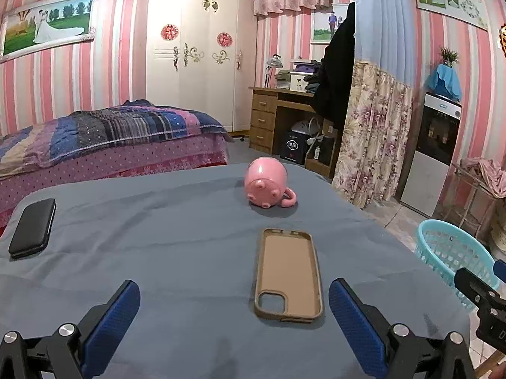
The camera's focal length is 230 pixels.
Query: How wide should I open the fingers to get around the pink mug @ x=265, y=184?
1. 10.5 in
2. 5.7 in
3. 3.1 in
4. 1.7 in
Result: 3.
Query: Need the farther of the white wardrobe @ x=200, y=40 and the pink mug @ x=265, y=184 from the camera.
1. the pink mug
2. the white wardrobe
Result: 2.
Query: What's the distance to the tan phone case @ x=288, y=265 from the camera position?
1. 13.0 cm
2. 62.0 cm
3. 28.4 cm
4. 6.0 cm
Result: 3.
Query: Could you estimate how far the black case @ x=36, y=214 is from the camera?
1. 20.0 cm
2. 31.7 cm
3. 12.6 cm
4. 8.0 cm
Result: 2.
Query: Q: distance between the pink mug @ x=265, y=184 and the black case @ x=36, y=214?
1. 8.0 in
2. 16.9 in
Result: 2.
